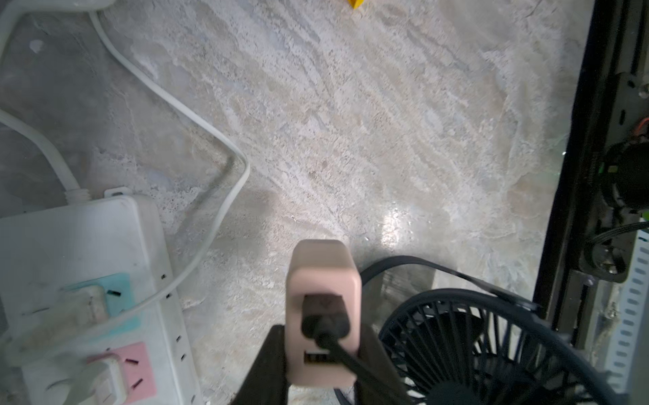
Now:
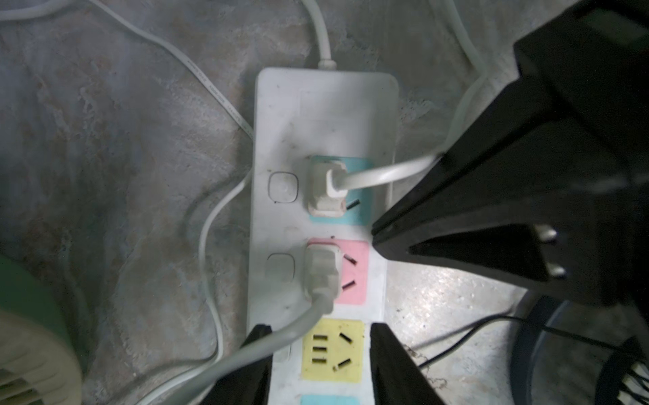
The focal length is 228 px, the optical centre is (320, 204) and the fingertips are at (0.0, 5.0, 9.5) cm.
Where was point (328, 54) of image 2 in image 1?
[72, 184]
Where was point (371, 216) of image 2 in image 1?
[141, 319]
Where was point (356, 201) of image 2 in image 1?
[123, 310]
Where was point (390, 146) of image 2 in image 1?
[139, 256]
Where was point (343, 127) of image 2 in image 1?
[89, 254]
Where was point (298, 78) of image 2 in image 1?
[27, 223]
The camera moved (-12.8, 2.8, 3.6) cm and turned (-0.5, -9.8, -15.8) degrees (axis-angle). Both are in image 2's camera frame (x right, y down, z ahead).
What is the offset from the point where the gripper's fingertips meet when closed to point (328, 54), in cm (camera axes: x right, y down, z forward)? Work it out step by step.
Match in image 1: (72, 184)
Lens distortion: small
Corrected for the turn = (72, 184) rotated by (0.5, 9.8, 15.8) degrees = (156, 132)
Disparity in x = 156 - 328 = -172 px
Pixels from centre = 156 - 320 = -164 px
Depth = (focal length · move right - pixels from centre · move ahead) / disparity = (228 · (-12.8) - (-164) · 3.6) / (-172) = (-2918.4 - (-590.4)) / (-172) = -2328 / (-172) = 13.5 cm
Right of the camera ≈ 0.4 cm
Down from the camera ≈ -8.4 cm
Offset = (right, down, depth) - fingertips = (0.4, -8.4, 13.5) - (0.0, 5.0, 9.5) = (0.4, -13.4, 4.0) cm
Would closing now pinch that exact spot? no
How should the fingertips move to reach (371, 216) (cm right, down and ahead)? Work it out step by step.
Match in image 1: (141, 319)
Lens distortion: small
Corrected for the turn = (141, 319) rotated by (0.5, 9.8, 15.8) degrees = (177, 262)
Disparity in x = 177 - 371 = -194 px
Pixels from centre = 177 - 320 = -143 px
Depth = (focal length · move right - pixels from centre · move ahead) / disparity = (228 · (-12.8) - (-143) · 3.6) / (-194) = (-2918.4 - (-514.8)) / (-194) = -2403.6 / (-194) = 12.4 cm
Right of the camera = (x - centre x) · depth / focal length = (371 - 320) · 12.4 / 228 = 2.8 cm
Down from the camera = (y - centre y) · depth / focal length = (216 - 204) · 12.4 / 228 = 0.7 cm
Offset = (right, down, depth) - fingertips = (2.8, 0.7, 12.4) - (0.0, 5.0, 9.5) = (2.8, -4.3, 2.9) cm
Would closing now pinch that exact spot? no
